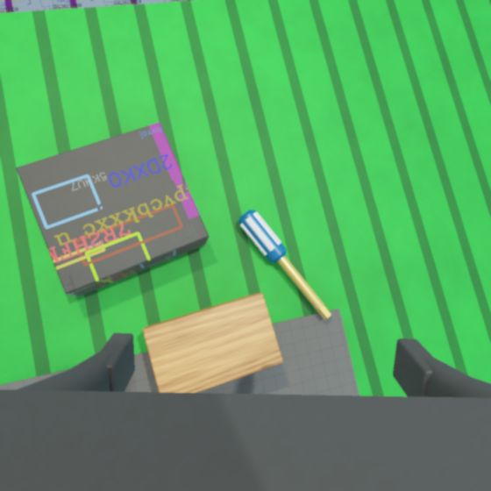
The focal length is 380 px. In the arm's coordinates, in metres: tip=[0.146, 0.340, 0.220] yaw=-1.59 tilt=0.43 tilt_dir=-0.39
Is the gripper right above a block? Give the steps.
Block: pixel (212, 345)
Spot straight below the gripper: (220, 333)
Error right in the picture ≈ -0.005 m
Error up in the picture ≈ -0.008 m
Picture right, in the arm's axes = (cos(yaw), sin(yaw)) = (cos(-1.59), sin(-1.59)) = (-0.019, -1.000)
Picture up, in the arm's axes = (-sin(yaw), cos(yaw)) = (1.000, -0.019)
Move = error right × picture right + error up × picture up = -0.005 × (-0.019, -1.000) + (-0.008) × (1.000, -0.019) = (-0.008, 0.005) m
Target = tip + move = (0.146, 0.340) + (-0.008, 0.005) = (0.138, 0.345) m
Distance to move = √((-0.008)² + 0.005²) = 0.009 m
Lined up (within 0.02 m)? 0.009 < 0.02, so yes
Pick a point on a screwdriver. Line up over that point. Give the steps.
Screwdriver: pixel (277, 254)
Spot straight below the gripper: (220, 333)
Error right in the picture ≈ 0.047 m
Error up in the picture ≈ 0.060 m
Picture right, in the arm's axes = (cos(yaw), sin(yaw)) = (cos(-1.59), sin(-1.59)) = (-0.019, -1.000)
Picture up, in the arm's axes = (-sin(yaw), cos(yaw)) = (1.000, -0.019)
Move = error right × picture right + error up × picture up = 0.047 × (-0.019, -1.000) + 0.060 × (1.000, -0.019) = (0.059, -0.048) m
Target = tip + move = (0.146, 0.340) + (0.059, -0.048) = (0.205, 0.292) m
Distance to move = √(0.059² + (-0.048)²) = 0.076 m
Lined up before the move (within 0.02 m)? 0.076 ≥ 0.02, so no
